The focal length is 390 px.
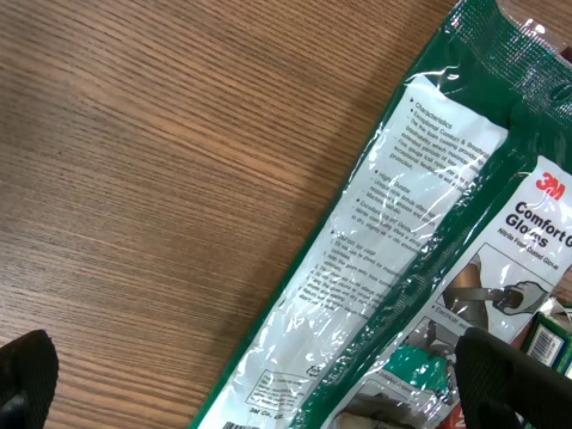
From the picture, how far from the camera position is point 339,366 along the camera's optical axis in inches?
8.26

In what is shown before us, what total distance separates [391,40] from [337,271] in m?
0.109

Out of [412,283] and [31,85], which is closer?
[31,85]

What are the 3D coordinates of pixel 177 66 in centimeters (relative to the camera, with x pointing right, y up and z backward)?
(-4.7, 6.4, -16.3)

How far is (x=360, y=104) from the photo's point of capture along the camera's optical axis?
7.20 inches

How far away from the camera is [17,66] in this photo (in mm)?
152

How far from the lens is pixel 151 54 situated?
6.30 inches

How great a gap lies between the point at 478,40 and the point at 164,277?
0.593 feet

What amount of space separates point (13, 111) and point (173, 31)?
0.076 metres

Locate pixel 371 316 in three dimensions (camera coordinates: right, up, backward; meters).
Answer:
(0.044, -0.052, -0.202)

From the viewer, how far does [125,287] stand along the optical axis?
0.188 m

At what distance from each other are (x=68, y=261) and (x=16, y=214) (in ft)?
0.103

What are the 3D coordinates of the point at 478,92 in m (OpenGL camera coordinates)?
(0.086, 0.054, -0.179)

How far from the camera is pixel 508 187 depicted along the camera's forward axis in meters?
0.188

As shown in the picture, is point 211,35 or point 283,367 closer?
point 211,35

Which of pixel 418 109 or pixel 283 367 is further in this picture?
pixel 283 367

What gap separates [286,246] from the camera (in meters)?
0.197

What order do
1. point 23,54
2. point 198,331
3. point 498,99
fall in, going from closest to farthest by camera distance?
point 23,54 < point 498,99 < point 198,331

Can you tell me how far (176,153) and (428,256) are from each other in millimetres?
131

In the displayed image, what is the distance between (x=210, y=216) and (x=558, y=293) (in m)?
0.204

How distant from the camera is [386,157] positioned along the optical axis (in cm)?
17.8

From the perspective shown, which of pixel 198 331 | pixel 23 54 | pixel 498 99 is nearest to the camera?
pixel 23 54

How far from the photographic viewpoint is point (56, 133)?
0.162 meters
